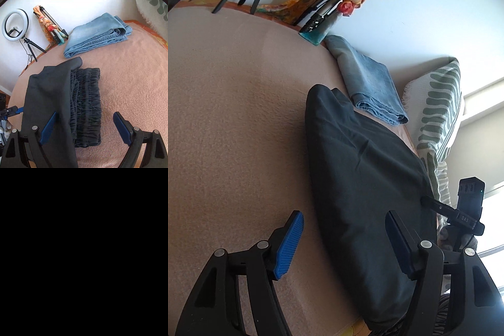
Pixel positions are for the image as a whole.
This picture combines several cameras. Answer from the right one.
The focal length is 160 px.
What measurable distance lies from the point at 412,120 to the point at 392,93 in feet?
0.784

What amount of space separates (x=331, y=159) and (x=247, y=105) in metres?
0.099

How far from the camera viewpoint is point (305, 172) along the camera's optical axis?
0.153m

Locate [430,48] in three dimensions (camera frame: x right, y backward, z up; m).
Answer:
(0.380, -0.431, 0.500)

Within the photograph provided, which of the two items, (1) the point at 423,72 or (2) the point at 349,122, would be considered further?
(1) the point at 423,72

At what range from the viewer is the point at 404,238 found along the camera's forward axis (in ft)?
0.249

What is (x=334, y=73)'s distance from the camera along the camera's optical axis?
0.299 m

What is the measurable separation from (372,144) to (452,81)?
667 millimetres

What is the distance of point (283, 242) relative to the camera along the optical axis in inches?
2.96

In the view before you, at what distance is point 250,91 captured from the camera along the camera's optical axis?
0.135 meters

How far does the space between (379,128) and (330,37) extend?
1.106 ft

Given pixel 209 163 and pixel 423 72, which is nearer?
pixel 209 163

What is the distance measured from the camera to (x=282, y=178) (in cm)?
13.1

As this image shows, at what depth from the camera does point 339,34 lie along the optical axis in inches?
14.19

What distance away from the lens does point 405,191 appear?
0.752 feet

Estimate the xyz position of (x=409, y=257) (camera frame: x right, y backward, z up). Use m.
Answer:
(0.036, -0.064, -0.045)

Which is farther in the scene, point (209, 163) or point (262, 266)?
point (209, 163)
